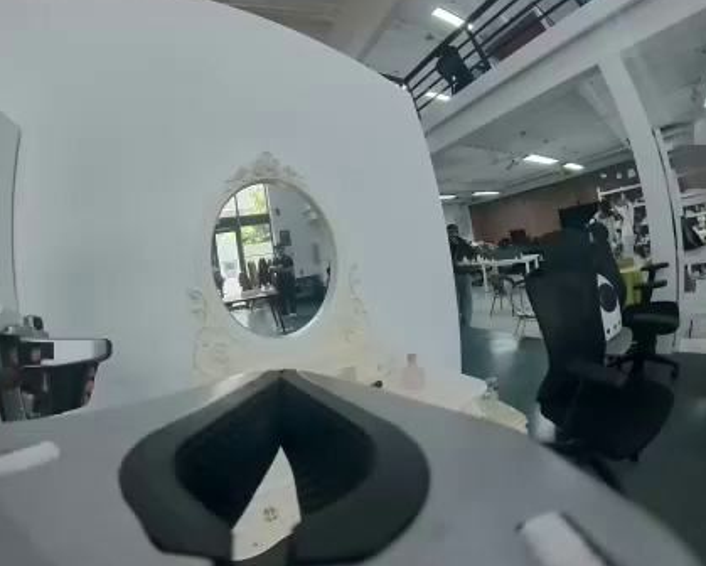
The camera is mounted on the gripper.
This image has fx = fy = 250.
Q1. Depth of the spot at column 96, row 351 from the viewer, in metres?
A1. 0.183 metres

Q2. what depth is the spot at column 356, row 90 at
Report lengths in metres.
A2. 1.020 metres

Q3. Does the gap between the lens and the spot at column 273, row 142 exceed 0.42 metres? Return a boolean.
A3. True

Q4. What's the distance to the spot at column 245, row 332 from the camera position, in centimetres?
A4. 79.2 centimetres

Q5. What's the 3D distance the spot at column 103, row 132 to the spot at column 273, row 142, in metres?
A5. 0.605 metres

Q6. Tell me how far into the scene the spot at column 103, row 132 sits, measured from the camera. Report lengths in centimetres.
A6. 46.5 centimetres

